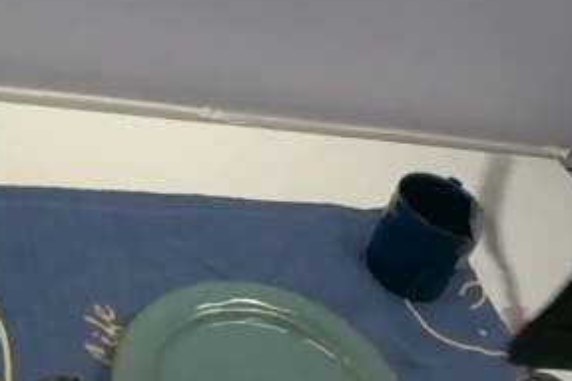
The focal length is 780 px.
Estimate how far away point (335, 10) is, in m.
0.79
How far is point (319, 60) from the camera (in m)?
0.83
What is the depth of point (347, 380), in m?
0.60
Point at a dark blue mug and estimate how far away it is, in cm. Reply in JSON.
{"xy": [421, 236], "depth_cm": 66.6}
